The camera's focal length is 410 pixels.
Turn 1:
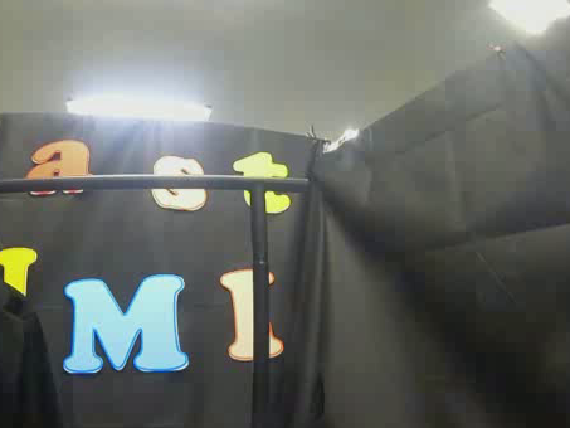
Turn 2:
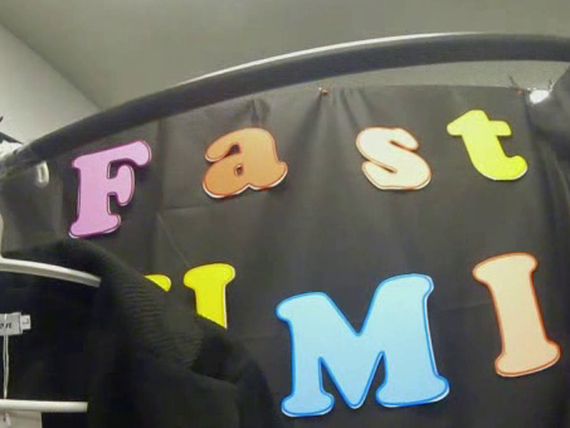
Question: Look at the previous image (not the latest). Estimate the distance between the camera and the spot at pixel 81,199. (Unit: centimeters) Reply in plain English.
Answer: Its depth is about 109.7 cm.

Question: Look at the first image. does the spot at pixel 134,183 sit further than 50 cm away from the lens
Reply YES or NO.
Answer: NO.

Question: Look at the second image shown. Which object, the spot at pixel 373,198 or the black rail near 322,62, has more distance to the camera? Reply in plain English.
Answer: the spot at pixel 373,198

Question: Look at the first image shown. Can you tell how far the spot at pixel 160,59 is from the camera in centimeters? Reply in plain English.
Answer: It's 248.8 cm away.

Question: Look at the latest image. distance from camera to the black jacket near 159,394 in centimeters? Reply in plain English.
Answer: About 18.4 cm from the camera.

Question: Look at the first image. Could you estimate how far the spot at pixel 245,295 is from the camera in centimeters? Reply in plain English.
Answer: About 113.8 cm from the camera.

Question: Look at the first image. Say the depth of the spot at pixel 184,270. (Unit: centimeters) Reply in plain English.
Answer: It's about 110.5 cm away.

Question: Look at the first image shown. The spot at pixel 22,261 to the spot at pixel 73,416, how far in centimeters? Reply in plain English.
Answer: 51.6 cm or so.

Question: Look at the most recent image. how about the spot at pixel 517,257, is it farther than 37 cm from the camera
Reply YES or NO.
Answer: YES.

